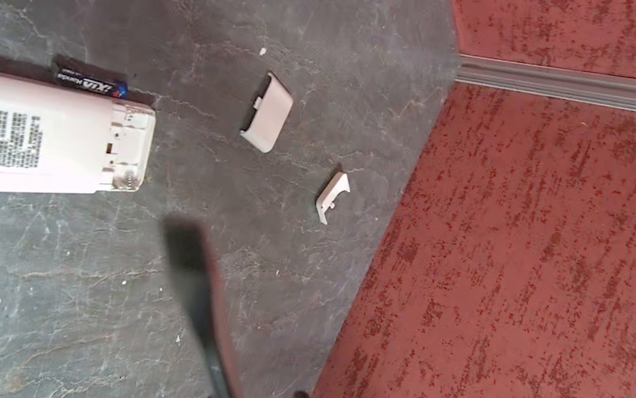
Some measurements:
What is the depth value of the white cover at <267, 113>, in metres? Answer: Approx. 0.342 m
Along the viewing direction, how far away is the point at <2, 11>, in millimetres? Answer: Approx. 166 mm
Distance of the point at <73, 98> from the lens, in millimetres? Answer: Approx. 192 mm
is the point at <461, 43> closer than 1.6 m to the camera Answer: Yes
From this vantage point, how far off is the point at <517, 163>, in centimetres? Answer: Approx. 73.0 cm
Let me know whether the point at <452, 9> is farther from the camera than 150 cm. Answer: No
